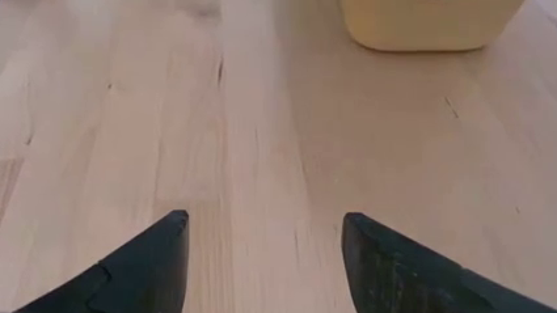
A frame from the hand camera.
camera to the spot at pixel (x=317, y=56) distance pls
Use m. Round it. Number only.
0.35
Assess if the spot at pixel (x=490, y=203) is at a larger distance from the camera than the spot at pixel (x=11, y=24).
No.
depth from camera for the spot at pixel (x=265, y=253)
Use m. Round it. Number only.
0.23
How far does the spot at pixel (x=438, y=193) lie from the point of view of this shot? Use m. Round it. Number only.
0.26
